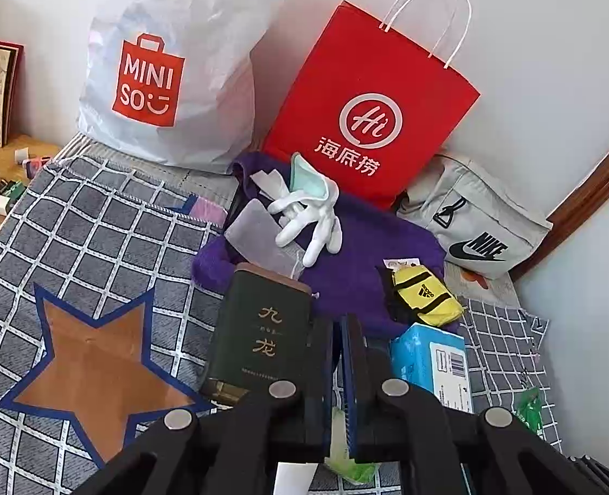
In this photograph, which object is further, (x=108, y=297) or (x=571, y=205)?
(x=571, y=205)

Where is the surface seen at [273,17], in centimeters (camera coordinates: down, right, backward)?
(-23.6, -3.7, -28.4)

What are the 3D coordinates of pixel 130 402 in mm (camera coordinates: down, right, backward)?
(132, -151, -235)

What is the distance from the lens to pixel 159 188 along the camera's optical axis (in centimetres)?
38.4

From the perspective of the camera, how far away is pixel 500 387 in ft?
1.426

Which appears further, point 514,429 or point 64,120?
point 64,120

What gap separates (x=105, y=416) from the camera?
0.709 feet

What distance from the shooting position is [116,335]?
0.264m

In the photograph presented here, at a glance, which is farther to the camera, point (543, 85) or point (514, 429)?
point (543, 85)

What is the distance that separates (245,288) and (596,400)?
2.479 feet

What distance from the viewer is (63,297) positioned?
254 mm

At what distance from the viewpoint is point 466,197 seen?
0.504 meters

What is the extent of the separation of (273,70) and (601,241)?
80.1cm

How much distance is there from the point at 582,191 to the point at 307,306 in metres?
0.759

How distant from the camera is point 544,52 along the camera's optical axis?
0.399 meters

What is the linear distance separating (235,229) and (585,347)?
766 millimetres

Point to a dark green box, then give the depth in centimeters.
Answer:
(258, 332), 27.2 centimeters

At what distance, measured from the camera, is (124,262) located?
314 mm
